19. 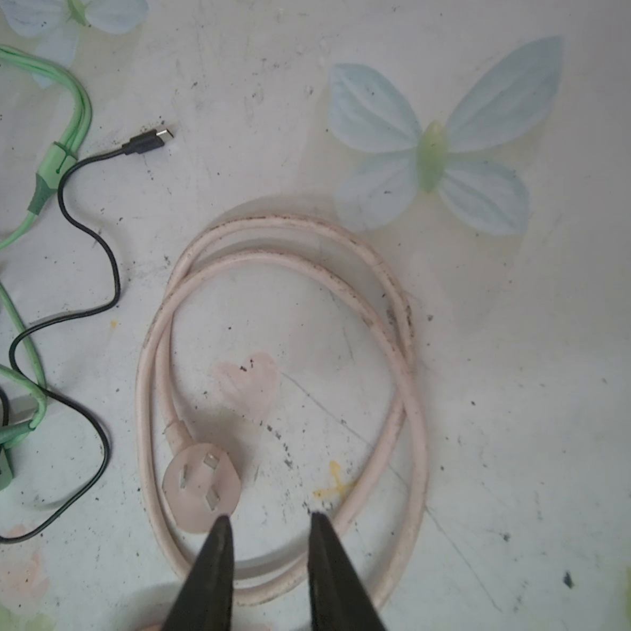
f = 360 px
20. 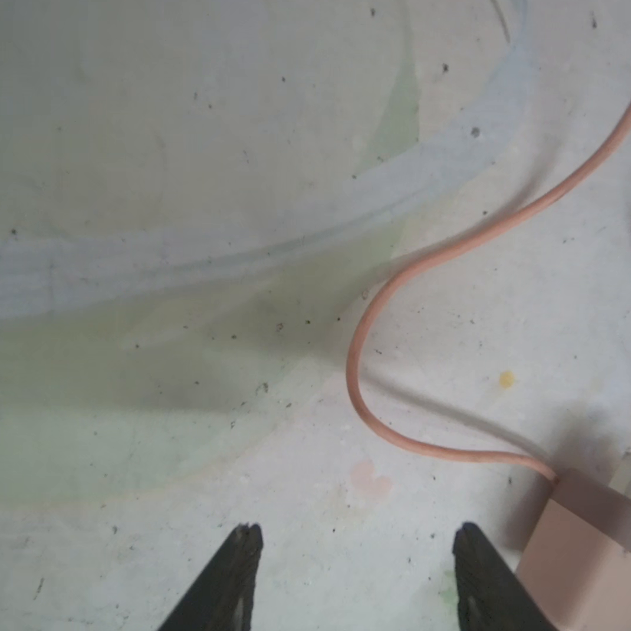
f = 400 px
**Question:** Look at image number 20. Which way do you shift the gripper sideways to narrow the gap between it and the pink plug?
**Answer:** Right.

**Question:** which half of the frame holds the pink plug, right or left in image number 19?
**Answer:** Left.

